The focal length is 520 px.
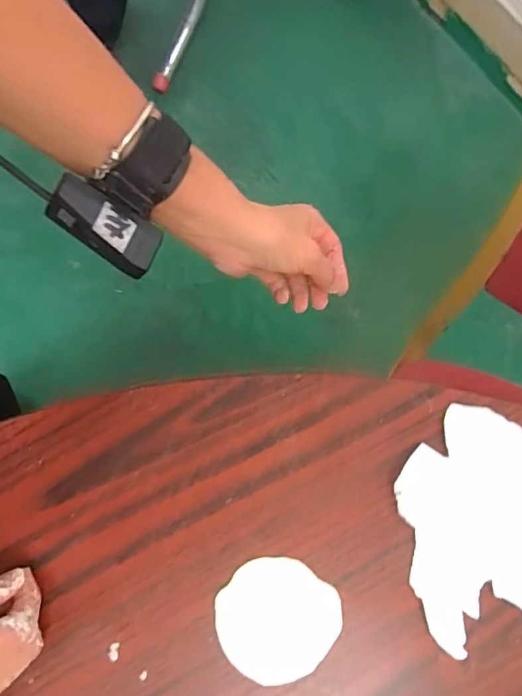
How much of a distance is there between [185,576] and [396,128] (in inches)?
53.29

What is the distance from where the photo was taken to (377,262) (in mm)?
1337

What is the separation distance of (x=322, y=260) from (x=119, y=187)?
0.163 metres

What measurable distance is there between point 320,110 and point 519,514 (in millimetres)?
1356

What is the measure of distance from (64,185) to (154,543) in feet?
0.743

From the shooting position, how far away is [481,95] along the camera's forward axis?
134.5 centimetres

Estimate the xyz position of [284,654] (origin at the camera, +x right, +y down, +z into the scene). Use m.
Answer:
(0.014, 0.191, 0.295)

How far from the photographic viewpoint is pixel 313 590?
12.08 inches

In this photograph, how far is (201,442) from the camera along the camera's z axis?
0.339 m

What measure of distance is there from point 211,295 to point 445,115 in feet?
2.395

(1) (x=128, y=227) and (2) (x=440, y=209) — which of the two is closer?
(1) (x=128, y=227)

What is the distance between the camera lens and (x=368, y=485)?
331mm

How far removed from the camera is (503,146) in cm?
130.8

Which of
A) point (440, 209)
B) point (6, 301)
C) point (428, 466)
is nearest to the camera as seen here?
point (428, 466)

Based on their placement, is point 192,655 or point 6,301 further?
point 6,301

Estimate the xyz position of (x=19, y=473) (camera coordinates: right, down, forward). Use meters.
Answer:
(-0.160, 0.086, 0.329)

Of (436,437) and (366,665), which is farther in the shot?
(436,437)

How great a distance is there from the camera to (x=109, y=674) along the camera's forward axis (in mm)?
290

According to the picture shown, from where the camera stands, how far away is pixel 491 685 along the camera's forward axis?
0.958 ft

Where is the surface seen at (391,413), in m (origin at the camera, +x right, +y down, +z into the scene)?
(0.087, 0.048, 0.346)

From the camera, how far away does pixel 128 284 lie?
116.9 cm

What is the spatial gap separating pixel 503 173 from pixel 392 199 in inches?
9.88

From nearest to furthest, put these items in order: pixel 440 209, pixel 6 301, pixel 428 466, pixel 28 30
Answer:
pixel 28 30
pixel 428 466
pixel 6 301
pixel 440 209
